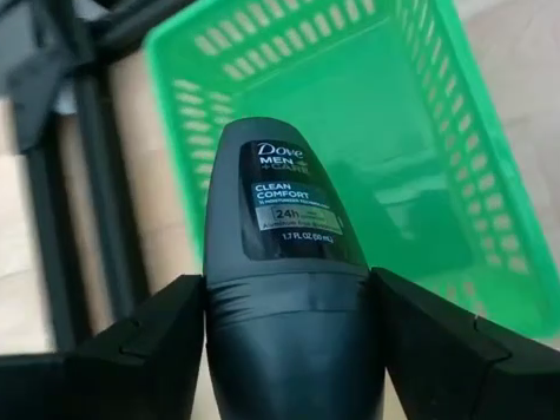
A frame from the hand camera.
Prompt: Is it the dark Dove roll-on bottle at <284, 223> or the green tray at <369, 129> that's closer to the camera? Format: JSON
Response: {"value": "dark Dove roll-on bottle"}

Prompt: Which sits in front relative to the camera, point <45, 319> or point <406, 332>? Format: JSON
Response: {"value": "point <406, 332>"}

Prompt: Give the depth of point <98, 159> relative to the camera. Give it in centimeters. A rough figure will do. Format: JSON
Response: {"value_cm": 22}

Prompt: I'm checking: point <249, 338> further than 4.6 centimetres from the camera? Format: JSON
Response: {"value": true}

